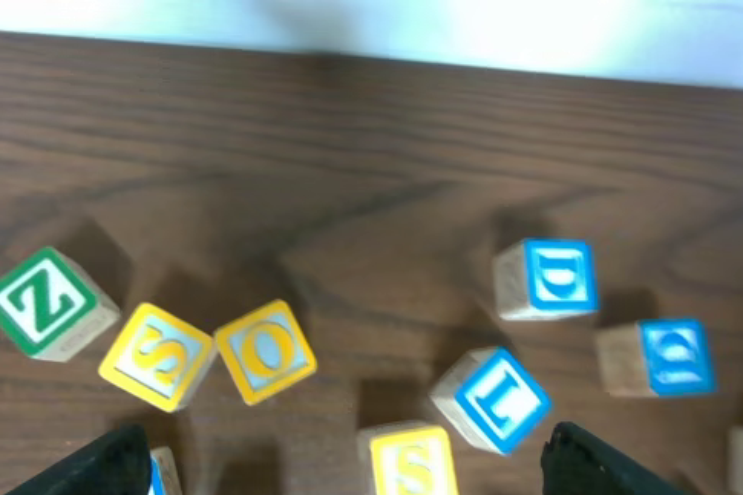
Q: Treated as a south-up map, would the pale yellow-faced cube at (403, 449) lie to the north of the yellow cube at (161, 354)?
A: Yes.
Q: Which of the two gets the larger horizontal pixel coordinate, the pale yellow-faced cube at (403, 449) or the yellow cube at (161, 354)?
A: The pale yellow-faced cube.
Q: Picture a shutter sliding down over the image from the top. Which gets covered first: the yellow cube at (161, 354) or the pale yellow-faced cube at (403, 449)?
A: The yellow cube.
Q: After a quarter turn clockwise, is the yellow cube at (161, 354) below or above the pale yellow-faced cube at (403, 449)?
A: Above.
